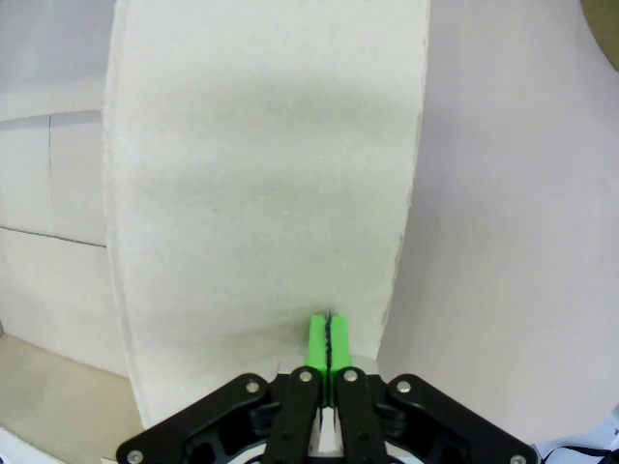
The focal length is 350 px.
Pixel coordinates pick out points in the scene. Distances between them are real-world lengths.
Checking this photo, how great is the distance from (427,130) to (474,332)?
151mm

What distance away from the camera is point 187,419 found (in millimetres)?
81

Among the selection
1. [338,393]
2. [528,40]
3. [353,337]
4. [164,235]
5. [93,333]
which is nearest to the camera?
[338,393]

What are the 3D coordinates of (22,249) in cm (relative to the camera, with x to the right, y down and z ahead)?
(-24.9, 0.9, 22.5)

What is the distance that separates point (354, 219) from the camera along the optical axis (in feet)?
0.390

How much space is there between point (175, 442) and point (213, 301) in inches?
2.34

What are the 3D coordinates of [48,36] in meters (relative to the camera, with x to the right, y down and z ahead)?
(-0.196, -0.153, 0.171)

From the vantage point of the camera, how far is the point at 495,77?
7.04 inches

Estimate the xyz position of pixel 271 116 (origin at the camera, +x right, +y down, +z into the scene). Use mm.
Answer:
(-12, -39, 104)

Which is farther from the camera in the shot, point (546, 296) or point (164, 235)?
point (546, 296)

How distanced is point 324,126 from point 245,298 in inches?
2.65

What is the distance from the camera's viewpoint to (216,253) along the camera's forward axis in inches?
4.65

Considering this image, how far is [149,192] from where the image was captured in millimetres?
108

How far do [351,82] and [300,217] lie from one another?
4.8 centimetres

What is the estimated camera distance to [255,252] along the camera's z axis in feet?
0.392

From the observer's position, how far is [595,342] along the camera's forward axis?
0.773 ft

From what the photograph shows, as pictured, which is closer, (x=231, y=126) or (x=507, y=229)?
(x=231, y=126)

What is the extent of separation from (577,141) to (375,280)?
19.6cm

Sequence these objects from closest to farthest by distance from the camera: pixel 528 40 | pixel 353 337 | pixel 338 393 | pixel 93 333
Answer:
pixel 338 393 → pixel 353 337 → pixel 528 40 → pixel 93 333

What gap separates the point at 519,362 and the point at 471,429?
22.2 cm

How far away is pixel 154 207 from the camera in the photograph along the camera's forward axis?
0.110 metres

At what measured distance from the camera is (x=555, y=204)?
7.91 inches

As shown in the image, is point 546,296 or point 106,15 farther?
point 546,296
